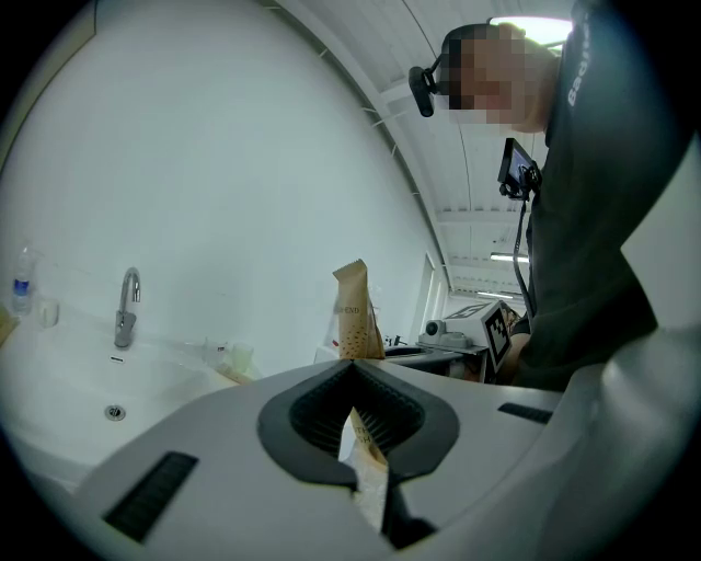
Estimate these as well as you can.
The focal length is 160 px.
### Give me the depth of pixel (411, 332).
227.8 cm

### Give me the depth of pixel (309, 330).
94.4 cm

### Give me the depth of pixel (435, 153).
156.8 cm

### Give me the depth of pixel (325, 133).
83.6 cm

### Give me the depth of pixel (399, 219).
165.3 cm

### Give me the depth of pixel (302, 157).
75.2 cm

